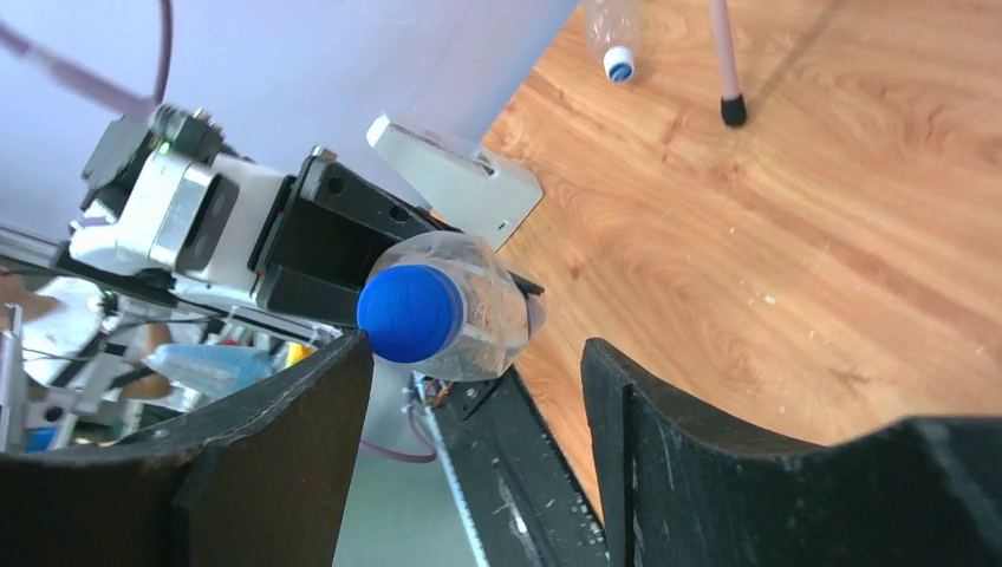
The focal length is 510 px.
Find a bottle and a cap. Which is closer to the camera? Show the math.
Bottle: at (613, 52), depth ≈ 53.7 cm
Cap: at (408, 313), depth ≈ 14.9 cm
Compare the depths: 14.9 < 53.7
Answer: cap
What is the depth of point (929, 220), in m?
0.312
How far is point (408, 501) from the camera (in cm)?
58.2
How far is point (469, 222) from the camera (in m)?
0.611
